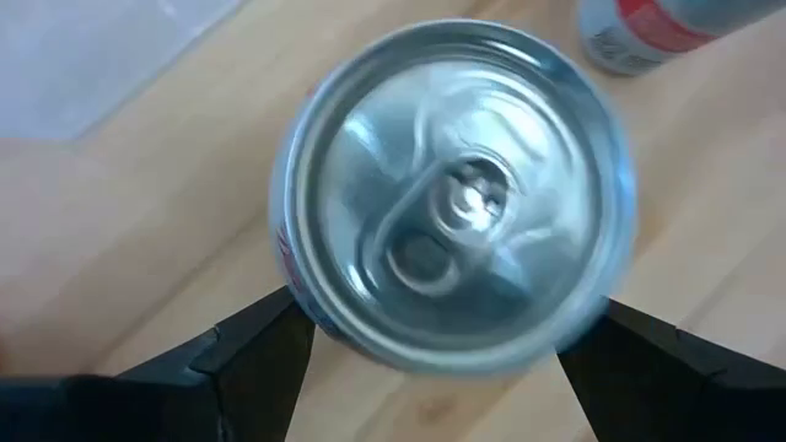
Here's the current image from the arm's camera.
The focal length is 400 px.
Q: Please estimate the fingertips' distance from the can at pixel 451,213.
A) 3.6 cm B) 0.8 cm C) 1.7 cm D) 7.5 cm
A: A) 3.6 cm
